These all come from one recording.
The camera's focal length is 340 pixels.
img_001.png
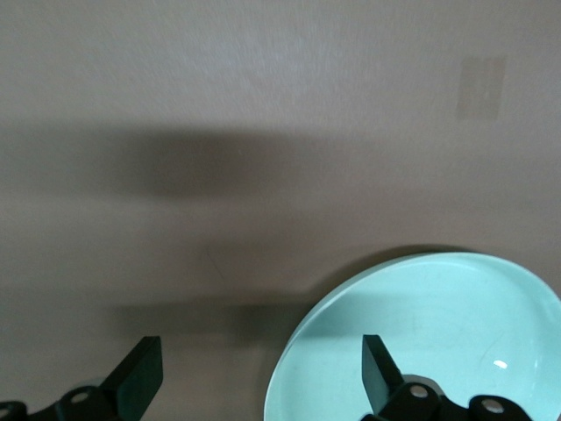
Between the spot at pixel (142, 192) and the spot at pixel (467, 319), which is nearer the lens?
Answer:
Going with the spot at pixel (142, 192).
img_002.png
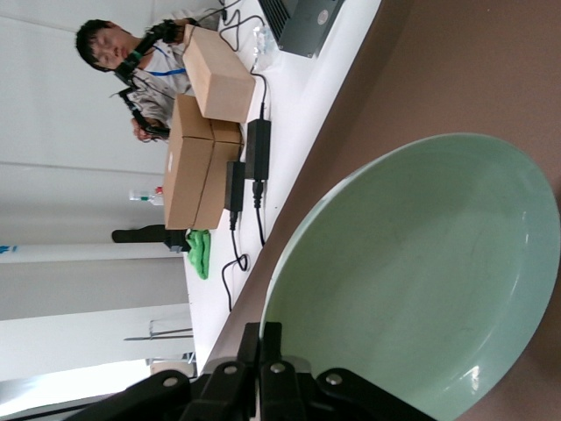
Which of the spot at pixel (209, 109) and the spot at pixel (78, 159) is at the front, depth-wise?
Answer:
The spot at pixel (209, 109) is nearer.
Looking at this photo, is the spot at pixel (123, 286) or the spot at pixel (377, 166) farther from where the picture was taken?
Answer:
The spot at pixel (123, 286).
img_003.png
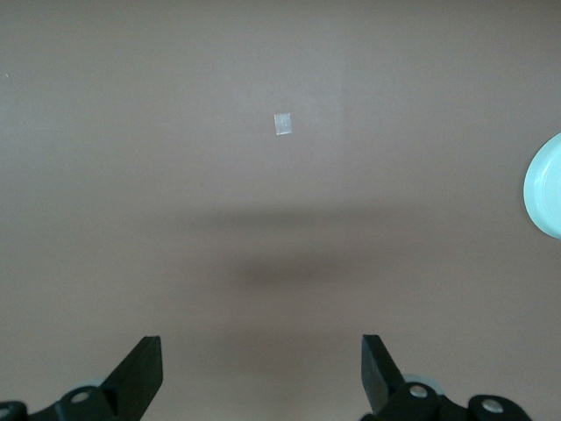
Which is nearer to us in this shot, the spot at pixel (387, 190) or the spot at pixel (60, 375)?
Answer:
The spot at pixel (387, 190), by the look of it.
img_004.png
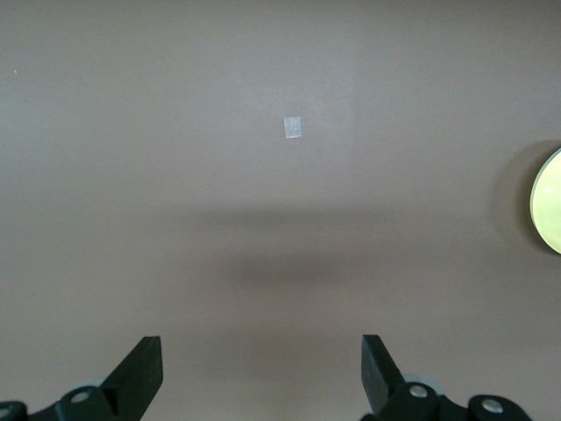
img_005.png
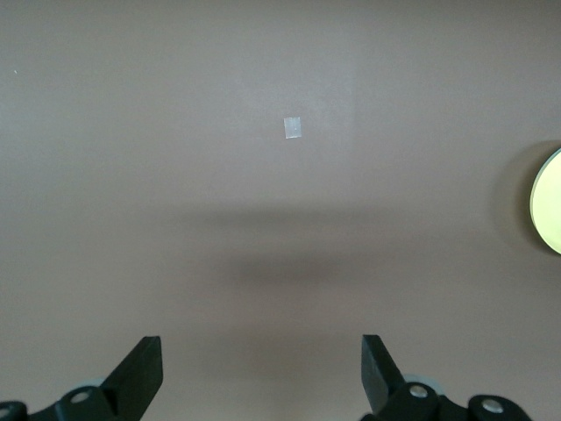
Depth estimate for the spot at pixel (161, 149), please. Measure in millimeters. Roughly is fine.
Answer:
523 millimeters, roughly.
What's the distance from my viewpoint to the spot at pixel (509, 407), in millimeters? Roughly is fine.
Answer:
The spot at pixel (509, 407) sits about 93 millimeters away.
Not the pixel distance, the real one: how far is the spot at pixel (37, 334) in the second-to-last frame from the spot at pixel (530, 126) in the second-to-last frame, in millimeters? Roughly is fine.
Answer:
I get 878 millimeters.
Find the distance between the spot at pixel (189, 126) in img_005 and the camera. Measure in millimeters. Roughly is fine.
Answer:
The camera is 515 millimeters from the spot at pixel (189, 126) in img_005.
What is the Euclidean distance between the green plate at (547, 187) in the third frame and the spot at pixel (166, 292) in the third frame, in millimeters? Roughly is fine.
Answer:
Estimated: 624 millimeters.
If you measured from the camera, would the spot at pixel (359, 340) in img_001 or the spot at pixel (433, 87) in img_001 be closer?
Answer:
The nearer one is the spot at pixel (433, 87) in img_001.
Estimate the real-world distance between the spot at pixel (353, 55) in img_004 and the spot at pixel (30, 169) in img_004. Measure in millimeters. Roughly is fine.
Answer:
Around 531 millimeters, point to point.
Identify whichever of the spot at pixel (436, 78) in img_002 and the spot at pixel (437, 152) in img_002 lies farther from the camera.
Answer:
The spot at pixel (436, 78) in img_002, I'd say.
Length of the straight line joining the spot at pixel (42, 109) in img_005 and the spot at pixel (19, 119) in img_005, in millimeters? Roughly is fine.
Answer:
I get 39 millimeters.
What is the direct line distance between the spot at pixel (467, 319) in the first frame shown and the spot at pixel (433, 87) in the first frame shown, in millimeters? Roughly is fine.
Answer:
roughly 133 millimeters
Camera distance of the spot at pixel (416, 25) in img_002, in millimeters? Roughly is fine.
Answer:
The camera is 300 millimeters from the spot at pixel (416, 25) in img_002.
